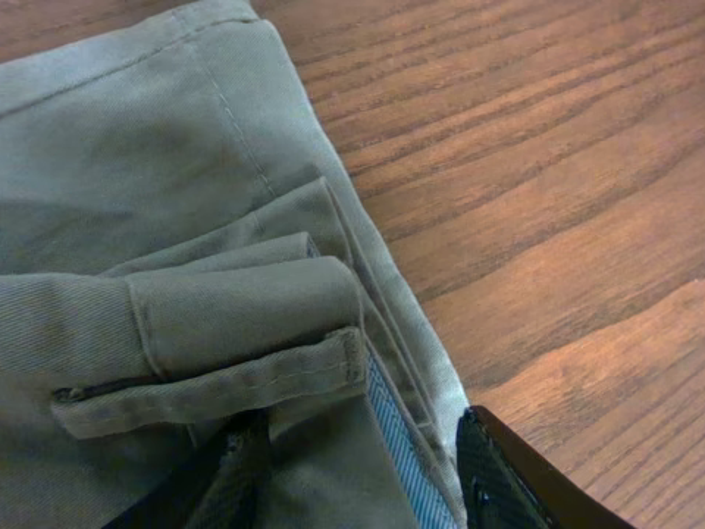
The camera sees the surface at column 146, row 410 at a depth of 8.6 centimetres.
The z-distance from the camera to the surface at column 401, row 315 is 11.2 centimetres.
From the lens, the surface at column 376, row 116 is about 12.1 centimetres away.
